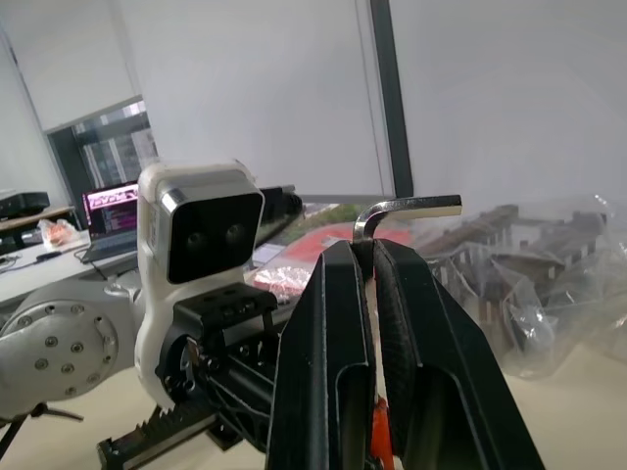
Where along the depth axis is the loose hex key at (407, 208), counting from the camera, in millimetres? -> 98mm.
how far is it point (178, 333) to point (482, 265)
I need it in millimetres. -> 315mm.
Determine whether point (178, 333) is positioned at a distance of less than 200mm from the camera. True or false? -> True.
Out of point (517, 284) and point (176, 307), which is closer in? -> Point (176, 307).
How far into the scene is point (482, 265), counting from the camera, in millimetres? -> 380mm.
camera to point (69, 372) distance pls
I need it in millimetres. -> 200mm.
